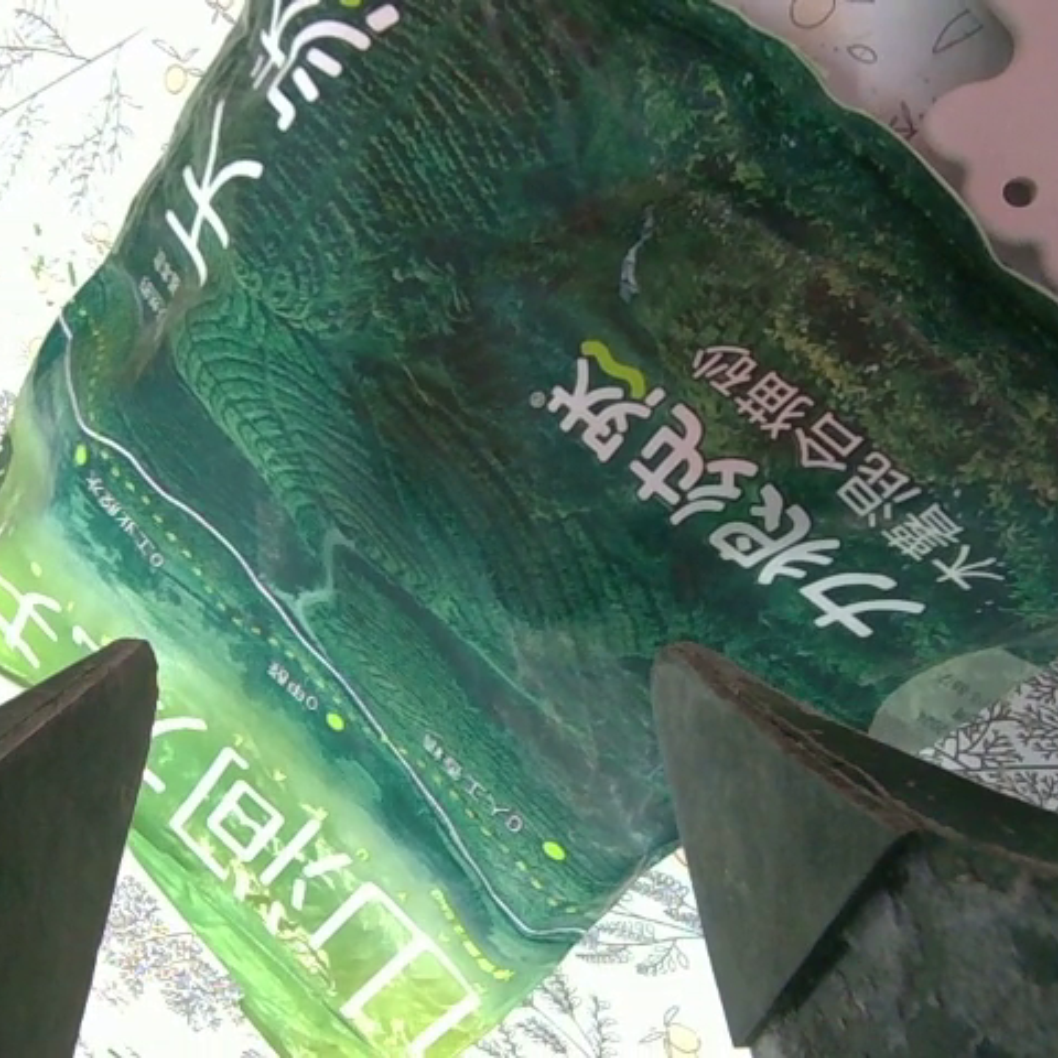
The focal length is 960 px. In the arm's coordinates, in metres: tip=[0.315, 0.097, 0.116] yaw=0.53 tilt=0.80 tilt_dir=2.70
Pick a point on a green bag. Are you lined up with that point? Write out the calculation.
Green bag: pixel (523, 441)
Where the gripper would land, going straight down: (481, 609)
Offset right in the image ≈ 0.005 m
Offset up in the image ≈ 0.030 m
Image right, in the arm's axes = (cos(yaw), sin(yaw)) = (cos(0.53), sin(0.53)) = (0.863, 0.506)
Image up, in the arm's axes = (-sin(yaw), cos(yaw)) = (-0.506, 0.863)
Move = offset right * image right + offset up * image up = 0.005 * (0.863, 0.506) + 0.030 * (-0.506, 0.863) = (-0.011, 0.028) m
Target = tip + move = (0.315, 0.097) + (-0.011, 0.028) = (0.304, 0.125) m
Distance to move = sqrt((-0.011)^2 + 0.028^2) = 0.030 m
Lined up (within 0.02 m)? 0.030 >= 0.02, so no
